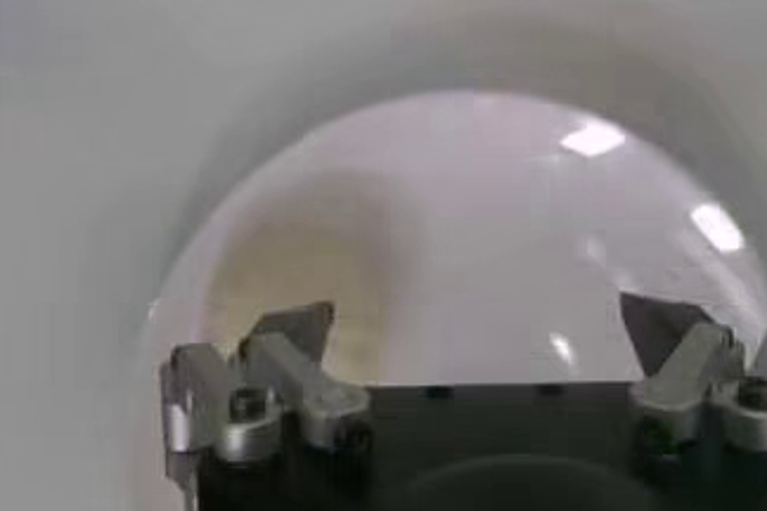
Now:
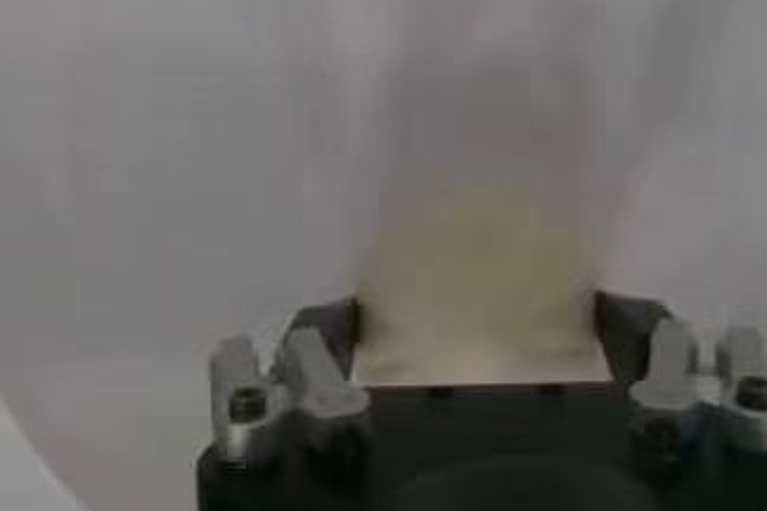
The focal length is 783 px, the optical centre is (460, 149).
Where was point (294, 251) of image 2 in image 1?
hidden
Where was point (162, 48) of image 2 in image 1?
hidden
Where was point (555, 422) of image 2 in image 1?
on the gripper
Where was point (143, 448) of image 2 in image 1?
out of view
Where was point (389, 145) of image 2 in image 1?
hidden
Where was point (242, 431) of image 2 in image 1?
on the gripper
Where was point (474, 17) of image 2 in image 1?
[486, 364]
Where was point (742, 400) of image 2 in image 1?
on the gripper
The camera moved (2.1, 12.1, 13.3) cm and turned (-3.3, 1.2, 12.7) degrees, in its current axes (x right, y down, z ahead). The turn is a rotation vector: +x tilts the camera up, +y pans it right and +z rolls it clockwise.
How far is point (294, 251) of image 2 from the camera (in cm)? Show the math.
Match in image 1: hidden, so can't triangulate
Depth by eye ≈ 24.8 cm
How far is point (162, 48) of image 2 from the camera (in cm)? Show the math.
Match in image 1: hidden, so can't triangulate
Depth by eye ≈ 24.2 cm
